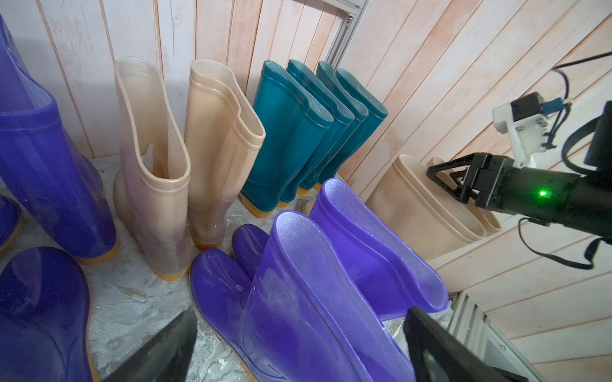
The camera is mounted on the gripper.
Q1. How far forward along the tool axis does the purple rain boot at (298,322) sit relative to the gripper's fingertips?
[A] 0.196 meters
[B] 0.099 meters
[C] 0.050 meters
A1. C

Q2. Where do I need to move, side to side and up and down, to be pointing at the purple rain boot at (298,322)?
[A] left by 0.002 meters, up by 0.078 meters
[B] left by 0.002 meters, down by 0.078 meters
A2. B

